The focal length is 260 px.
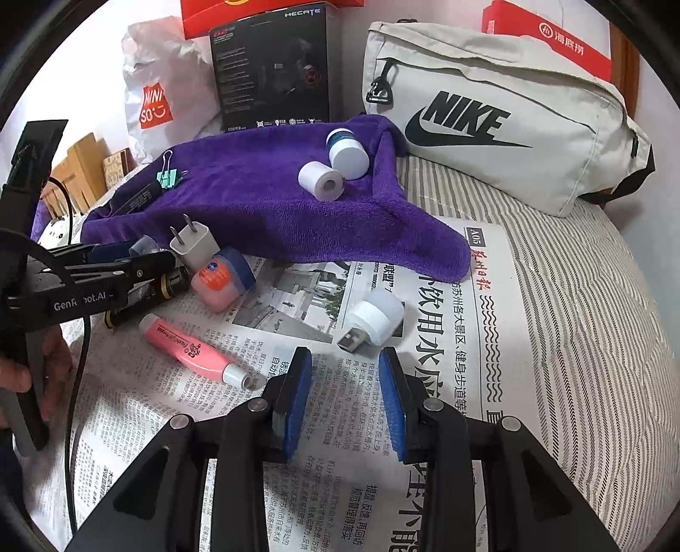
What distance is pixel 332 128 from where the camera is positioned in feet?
0.92

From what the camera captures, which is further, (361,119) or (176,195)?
(361,119)

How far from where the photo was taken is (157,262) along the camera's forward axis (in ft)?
0.48

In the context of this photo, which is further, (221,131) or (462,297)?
(221,131)

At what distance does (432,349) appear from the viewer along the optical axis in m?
0.13

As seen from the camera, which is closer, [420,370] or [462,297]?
[420,370]

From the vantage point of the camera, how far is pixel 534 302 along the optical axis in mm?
143

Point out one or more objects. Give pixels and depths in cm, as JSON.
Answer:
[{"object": "pink tube", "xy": [187, 348], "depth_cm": 11.8}, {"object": "Nike bag", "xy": [489, 119], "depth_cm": 19.5}, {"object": "white USB light", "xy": [374, 316], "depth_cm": 11.2}]

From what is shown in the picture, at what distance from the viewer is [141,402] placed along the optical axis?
0.334 feet

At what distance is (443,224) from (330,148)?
158 millimetres

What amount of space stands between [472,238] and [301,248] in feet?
0.40

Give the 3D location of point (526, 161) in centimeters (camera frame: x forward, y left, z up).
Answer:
(19.7, -18.5, 13.0)

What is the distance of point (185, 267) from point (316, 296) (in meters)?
0.10

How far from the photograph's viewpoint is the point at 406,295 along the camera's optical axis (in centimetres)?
15.1

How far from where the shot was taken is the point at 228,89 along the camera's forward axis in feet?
1.07

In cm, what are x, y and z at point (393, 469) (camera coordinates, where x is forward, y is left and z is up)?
(8.9, -2.0, -7.6)

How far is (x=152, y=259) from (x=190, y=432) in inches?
5.31

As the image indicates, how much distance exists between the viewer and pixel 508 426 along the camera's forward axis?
59 mm
